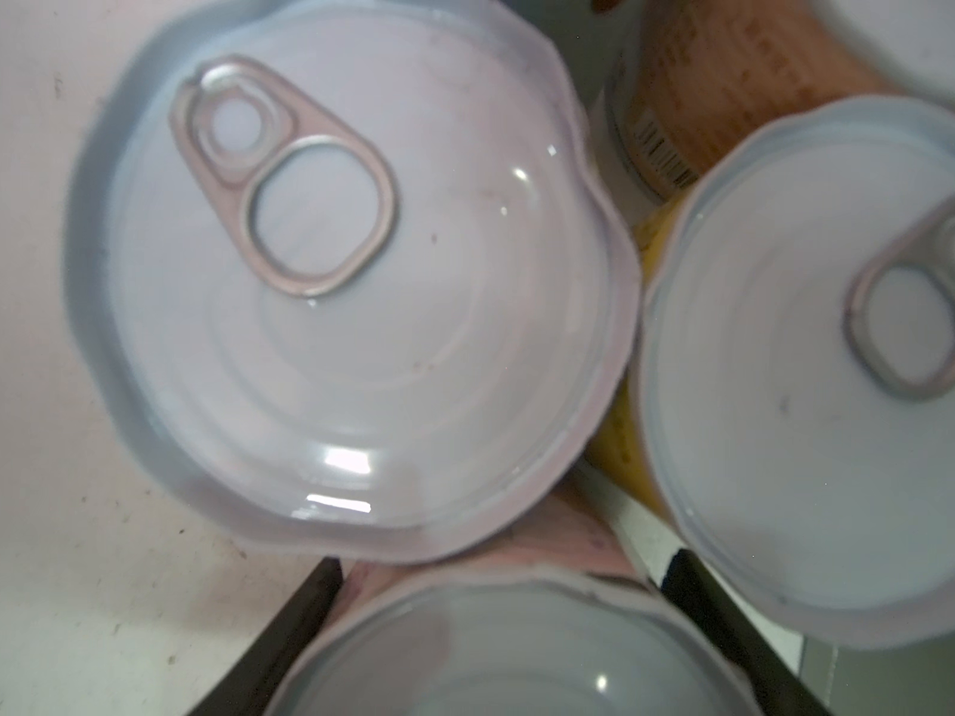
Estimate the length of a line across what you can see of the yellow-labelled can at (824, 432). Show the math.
True size ≈ 7.4 cm
Edge pixels: (824, 107), (824, 640)
Size in pixels = 640 - 107 = 533 px
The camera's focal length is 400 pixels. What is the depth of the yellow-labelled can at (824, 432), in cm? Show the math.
Depth = focal length · true size / size in pixels = 400 · 7.4 / 533 = 5.6 cm
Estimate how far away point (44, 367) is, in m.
0.107
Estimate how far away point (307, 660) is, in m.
0.055
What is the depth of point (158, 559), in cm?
10.9
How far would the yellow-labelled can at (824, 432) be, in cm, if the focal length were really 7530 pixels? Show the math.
Depth = focal length · true size / size in pixels = 7530 · 7.4 / 533 = 104.5 cm
